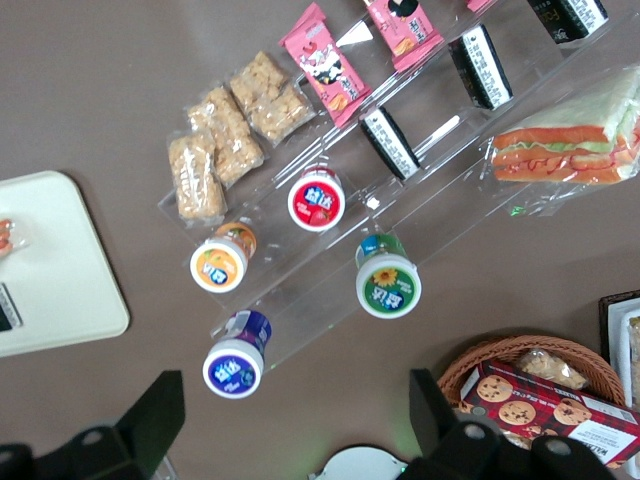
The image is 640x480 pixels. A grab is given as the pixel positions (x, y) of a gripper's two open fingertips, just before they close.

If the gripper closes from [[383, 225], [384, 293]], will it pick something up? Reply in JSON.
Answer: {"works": false, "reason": "finger_hits_object"}

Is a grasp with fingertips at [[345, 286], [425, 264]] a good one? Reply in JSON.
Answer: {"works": true}

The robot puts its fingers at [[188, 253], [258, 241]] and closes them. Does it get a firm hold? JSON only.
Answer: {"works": true}

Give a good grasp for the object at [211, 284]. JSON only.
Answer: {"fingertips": [[196, 235], [253, 278]]}

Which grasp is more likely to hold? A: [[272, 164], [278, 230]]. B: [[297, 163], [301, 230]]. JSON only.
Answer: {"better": "B", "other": "misses"}

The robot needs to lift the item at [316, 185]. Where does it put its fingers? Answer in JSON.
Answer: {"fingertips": [[280, 202], [356, 190]]}

